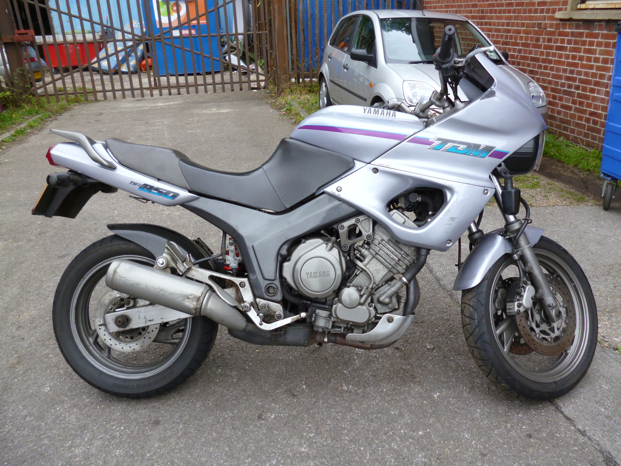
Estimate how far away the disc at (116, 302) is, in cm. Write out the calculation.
Endpoints: (100, 300), (146, 346)
Actual size ≈ 23.9 cm
Size in pixels = √((146 − 100)² + (346 − 300)²) = 65 px
Focal length ≈ 500 px
Depth = focal length × actual size ÷ size in pixels = 500 × 23.9 ÷ 65 = 183.8 cm
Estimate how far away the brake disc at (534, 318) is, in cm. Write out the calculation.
Endpoints: (546, 274), (546, 355)
Actual size ≈ 29.4 cm
Size in pixels = 355 − 274 = 81 px
Depth = focal length × actual size ÷ size in pixels = 500 × 29.4 ÷ 81 = 181.5 cm
